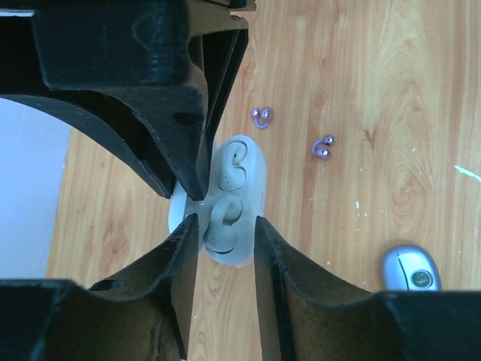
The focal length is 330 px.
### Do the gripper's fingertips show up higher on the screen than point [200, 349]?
Yes.

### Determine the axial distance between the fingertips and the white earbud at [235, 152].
3.7 centimeters or so.

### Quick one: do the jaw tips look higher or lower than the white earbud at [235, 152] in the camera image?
In the camera image, the jaw tips appear lower than the white earbud at [235, 152].

